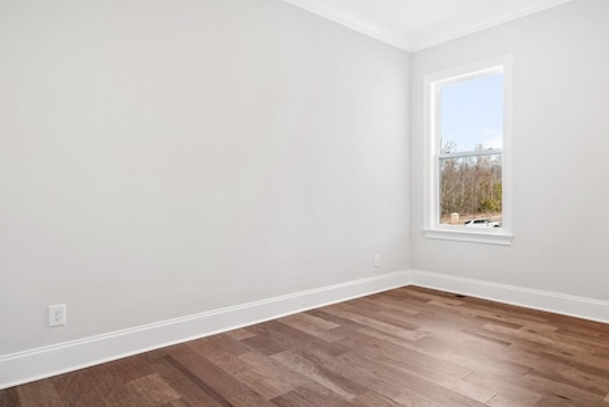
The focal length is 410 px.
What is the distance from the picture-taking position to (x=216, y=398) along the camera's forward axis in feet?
6.99

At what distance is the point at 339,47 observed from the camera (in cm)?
388

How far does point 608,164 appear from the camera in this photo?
119 inches

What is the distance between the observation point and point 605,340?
8.81ft

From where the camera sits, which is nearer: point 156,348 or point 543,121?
point 156,348

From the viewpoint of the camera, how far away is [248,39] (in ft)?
10.6

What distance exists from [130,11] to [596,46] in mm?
3490

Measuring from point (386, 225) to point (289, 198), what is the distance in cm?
134

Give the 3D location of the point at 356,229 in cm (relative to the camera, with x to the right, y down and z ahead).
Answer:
(53, 26, 407)

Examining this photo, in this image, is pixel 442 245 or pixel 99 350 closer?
pixel 99 350

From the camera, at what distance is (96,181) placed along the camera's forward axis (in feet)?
8.51

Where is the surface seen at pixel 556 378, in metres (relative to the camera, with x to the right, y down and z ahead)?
(1.40, 0.97, 2.17)

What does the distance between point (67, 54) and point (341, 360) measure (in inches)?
96.4

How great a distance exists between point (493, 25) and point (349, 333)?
3.13 m

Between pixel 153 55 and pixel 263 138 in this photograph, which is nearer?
pixel 153 55

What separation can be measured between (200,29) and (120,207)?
4.50ft

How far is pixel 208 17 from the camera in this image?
3.02 metres

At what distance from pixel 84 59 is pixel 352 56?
238 centimetres

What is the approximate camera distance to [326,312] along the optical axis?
3.58 meters

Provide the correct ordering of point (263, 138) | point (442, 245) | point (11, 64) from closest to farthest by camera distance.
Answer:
1. point (11, 64)
2. point (263, 138)
3. point (442, 245)

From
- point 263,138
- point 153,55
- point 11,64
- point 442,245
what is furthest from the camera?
point 442,245

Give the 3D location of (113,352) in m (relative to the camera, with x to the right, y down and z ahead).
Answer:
(-1.17, 0.92, 2.67)

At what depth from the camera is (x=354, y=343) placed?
2.83 m
